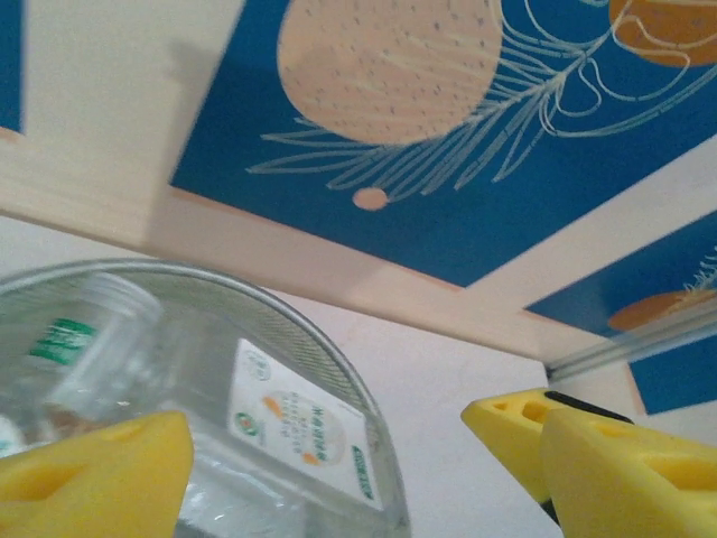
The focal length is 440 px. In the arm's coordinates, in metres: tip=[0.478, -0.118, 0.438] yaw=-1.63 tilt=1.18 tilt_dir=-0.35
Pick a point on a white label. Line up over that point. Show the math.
White label: pixel (300, 424)
Where the gripper would land: (207, 502)
Offset right in the picture ≈ 0.038 m
Offset up in the picture ≈ 0.036 m
Picture right, in the arm's axes = (cos(yaw), sin(yaw)) = (cos(-1.63), sin(-1.63)) = (-0.059, -0.998)
Picture up, in the arm's axes = (-sin(yaw), cos(yaw)) = (0.998, -0.059)
Move = offset right × picture right + offset up × picture up = 0.038 × (-0.059, -0.998) + 0.036 × (0.998, -0.059) = (0.034, -0.040) m
Target = tip + move = (0.478, -0.118) + (0.034, -0.040) = (0.512, -0.158) m
Length of the move = √(0.034² + (-0.040)²) = 0.052 m
Lined up already (within 0.02 m)? 0.052 ≥ 0.02, so no
